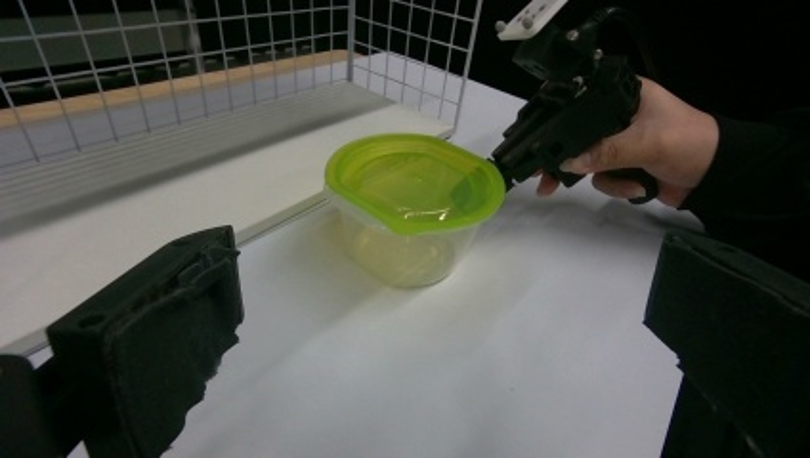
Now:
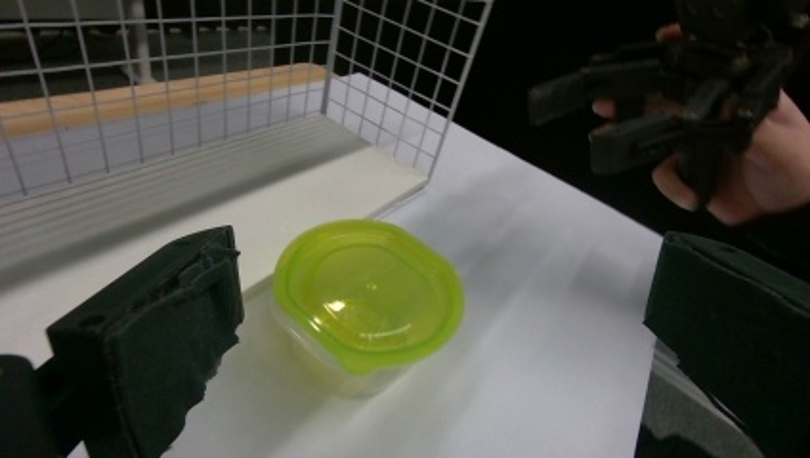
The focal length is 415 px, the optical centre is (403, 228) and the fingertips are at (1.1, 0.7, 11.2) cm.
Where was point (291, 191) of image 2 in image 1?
[318, 140]
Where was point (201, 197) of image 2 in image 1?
[232, 147]
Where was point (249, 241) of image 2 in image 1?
[280, 178]
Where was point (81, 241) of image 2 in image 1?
[122, 182]
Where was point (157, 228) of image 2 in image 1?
[191, 171]
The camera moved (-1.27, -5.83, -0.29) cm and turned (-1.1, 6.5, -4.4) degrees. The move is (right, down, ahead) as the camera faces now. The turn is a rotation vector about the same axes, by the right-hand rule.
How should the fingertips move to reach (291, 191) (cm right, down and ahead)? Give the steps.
In image 1: (318, 140)
Lens distortion: small
Corrected for the turn = (318, 140) rotated by (1.1, -6.5, 4.4) degrees = (275, 121)
Shift in y = 121 − 191 = -70 px
Pixels from centre = 121 − 228 = -107 px
Depth = (focal length × move down − pixels from centre × move ahead) ÷ shift = (415 × (-5.83) − (-107) × (-0.29)) ÷ (-70) = (-2419.45 − 31.03) ÷ (-70) = -2450.48 ÷ (-70) = 35.0 cm
Right of the camera = (x − centre x) × depth ÷ focal length = (291 − 403) × 35.0 ÷ 415 = -9.4 cm
Down from the camera = (y − centre y) × depth ÷ focal length = (191 − 228) × 35.0 ÷ 415 = -3.1 cm
Offset = (right, down, depth) − fingertips = (-9.4, -3.1, 35.0) − (1.1, 0.7, 11.2) = (-10.5, -3.8, 23.8) cm
Between the fingers? no
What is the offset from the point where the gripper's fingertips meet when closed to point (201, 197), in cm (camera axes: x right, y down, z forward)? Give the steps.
In image 1: (232, 147)
Lens distortion: small
Corrected for the turn = (232, 147) rotated by (1.1, -6.5, 4.4) degrees = (181, 118)
Shift in y = 118 − 197 = -79 px
Pixels from centre = 118 − 228 = -110 px
Depth = (focal length × move down − pixels from centre × move ahead) ÷ shift = (415 × (-5.83) − (-110) × (-0.29)) ÷ (-79) = (-2419.45 − 31.9) ÷ (-79) = -2451.35 ÷ (-79) = 31.0 cm
Right of the camera = (x − centre x) × depth ÷ focal length = (201 − 403) × 31.0 ÷ 415 = -15.1 cm
Down from the camera = (y − centre y) × depth ÷ focal length = (197 − 228) × 31.0 ÷ 415 = -2.3 cm
Offset = (right, down, depth) − fingertips = (-15.1, -2.3, 31.0) − (1.1, 0.7, 11.2) = (-16.2, -3.0, 19.8) cm
Between the fingers? no
